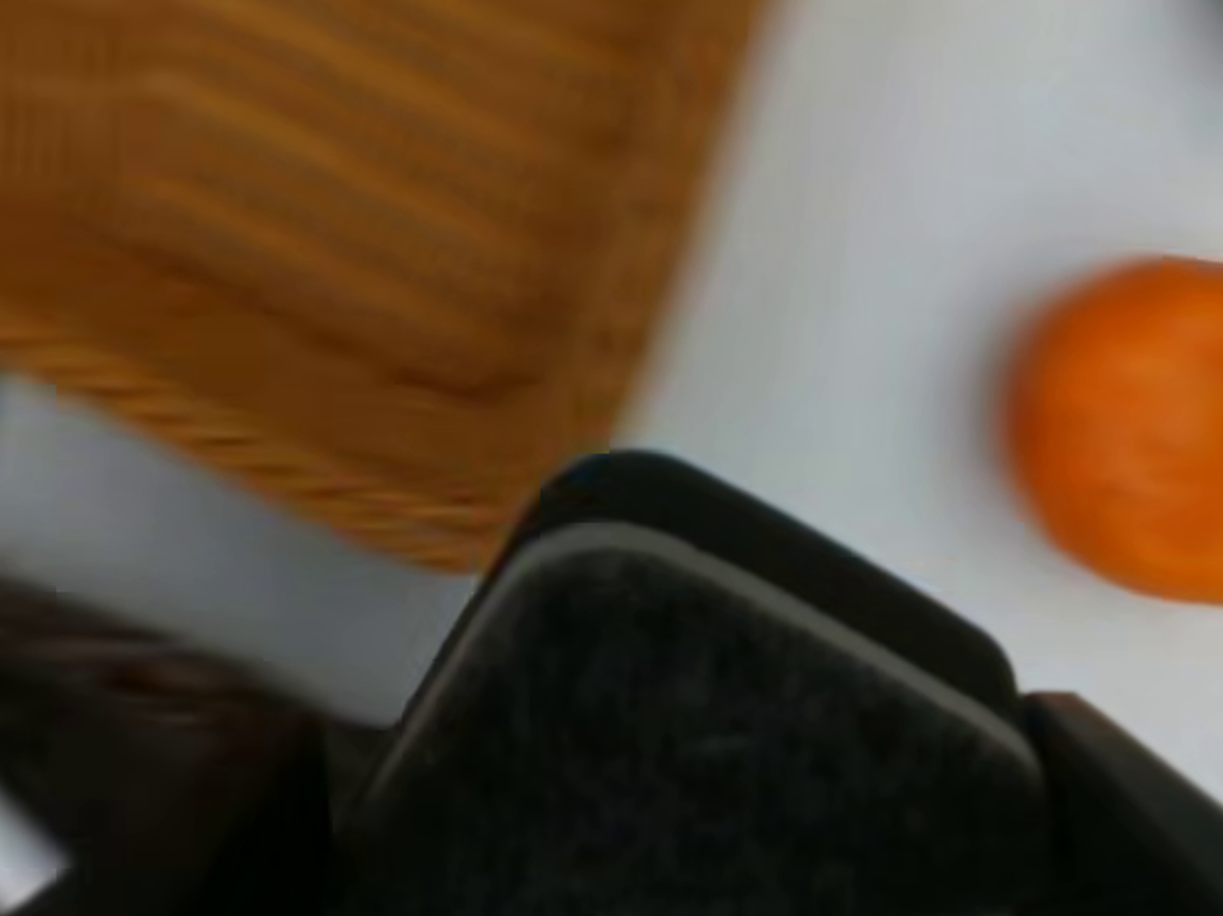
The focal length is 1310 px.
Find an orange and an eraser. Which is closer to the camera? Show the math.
Orange: pixel (1159, 430), depth ≈ 24.3 cm
Eraser: pixel (699, 765), depth ≈ 9.4 cm
Compare the depths: 9.4 < 24.3
Closer to the camera: eraser
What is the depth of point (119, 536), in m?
0.323
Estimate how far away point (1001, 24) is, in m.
0.264
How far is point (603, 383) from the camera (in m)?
0.251
